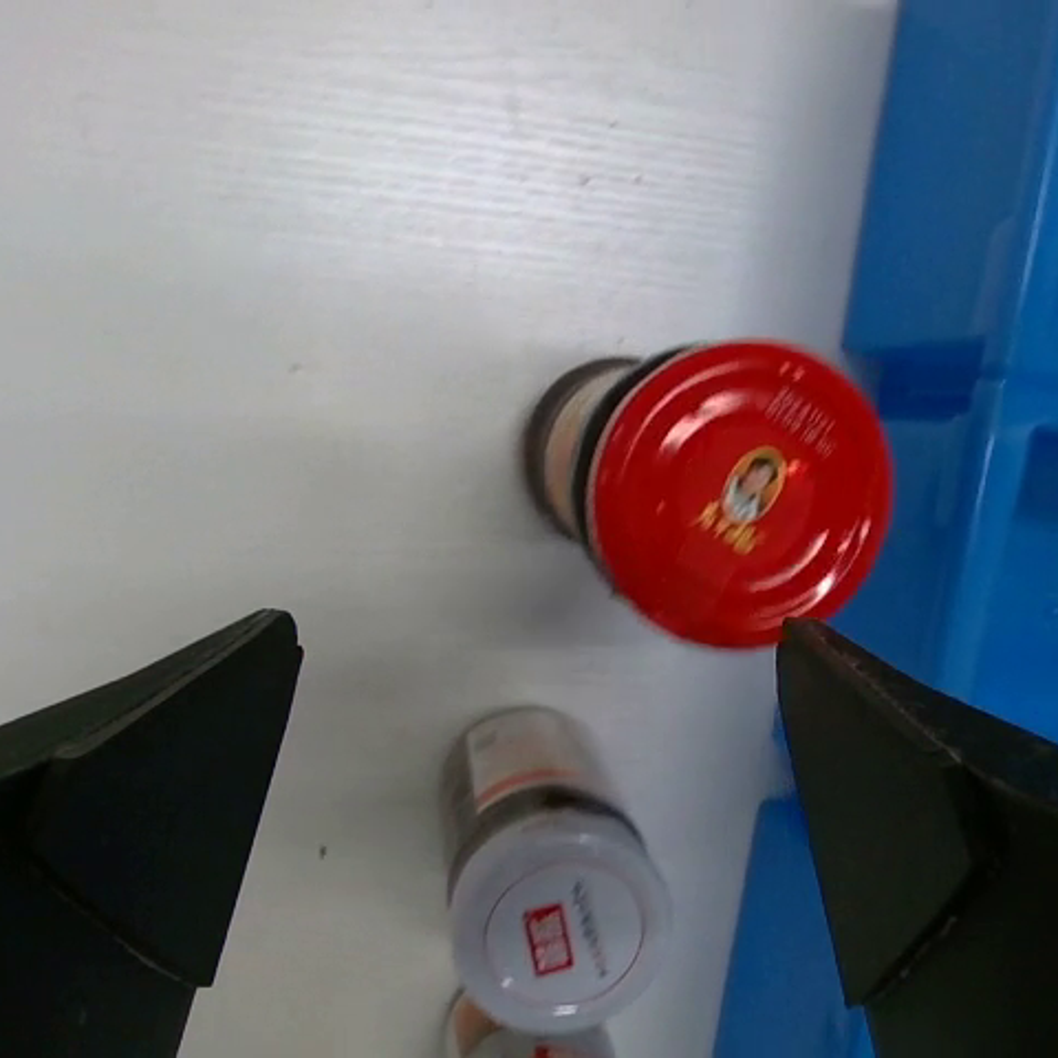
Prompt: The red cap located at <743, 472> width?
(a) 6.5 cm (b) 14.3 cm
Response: (a) 6.5 cm

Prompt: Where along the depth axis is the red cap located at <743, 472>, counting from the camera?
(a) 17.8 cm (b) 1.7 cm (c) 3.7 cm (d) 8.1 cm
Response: (a) 17.8 cm

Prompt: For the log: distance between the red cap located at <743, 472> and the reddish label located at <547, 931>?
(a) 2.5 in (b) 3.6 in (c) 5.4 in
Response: (c) 5.4 in

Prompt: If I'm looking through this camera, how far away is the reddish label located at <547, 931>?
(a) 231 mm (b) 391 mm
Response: (a) 231 mm

